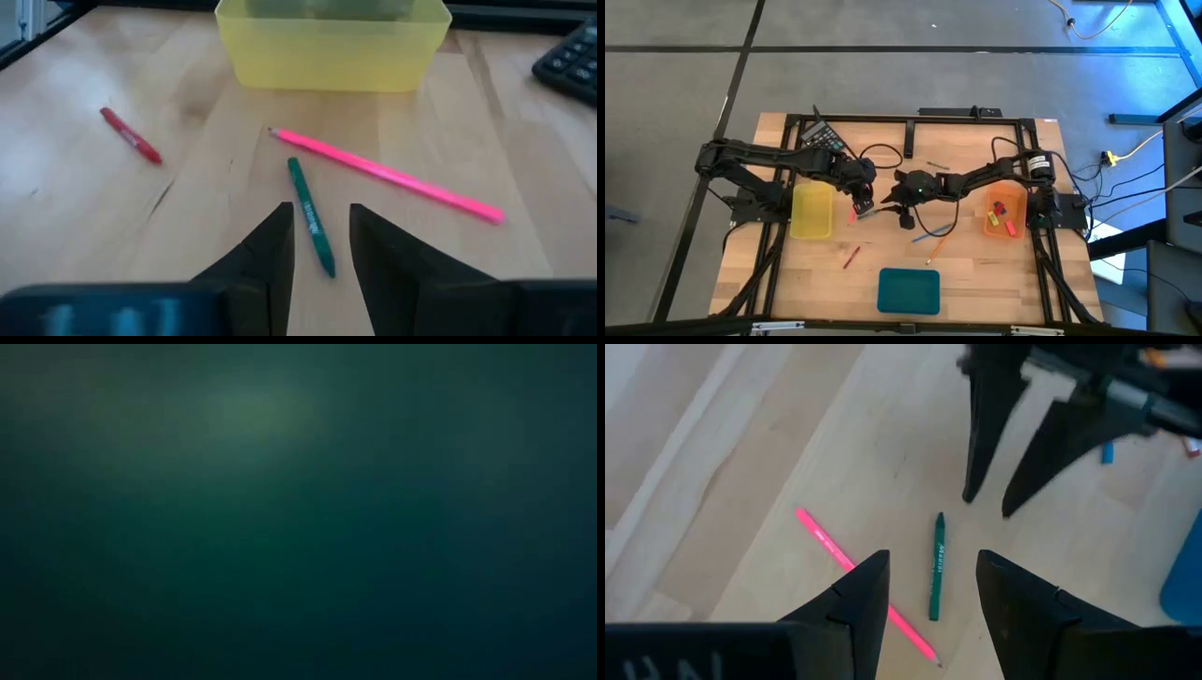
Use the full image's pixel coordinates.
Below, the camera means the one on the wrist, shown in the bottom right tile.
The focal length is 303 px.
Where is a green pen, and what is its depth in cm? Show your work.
Location: (936, 566)
Edges: (933, 620), (941, 512)
Span in the image = √((941 - 933)² + (620 - 512)²) = 108 px
Real span ≈ 8.9 cm
Distance = focal length × real span / span in the image = 303 × 8.9 / 108 = 25.0 cm
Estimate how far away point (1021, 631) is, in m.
0.072
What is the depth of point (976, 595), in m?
0.254
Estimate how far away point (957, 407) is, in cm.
25.5
